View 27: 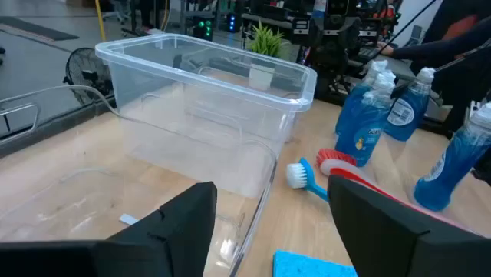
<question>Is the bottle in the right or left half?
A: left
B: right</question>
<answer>B</answer>
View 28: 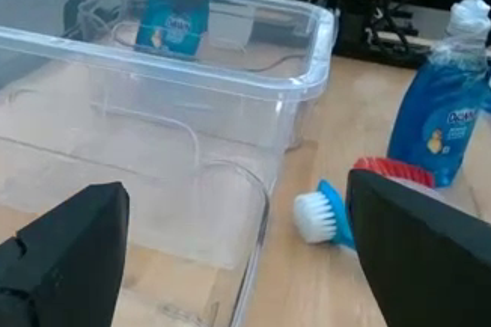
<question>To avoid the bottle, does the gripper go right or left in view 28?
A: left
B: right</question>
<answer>A</answer>
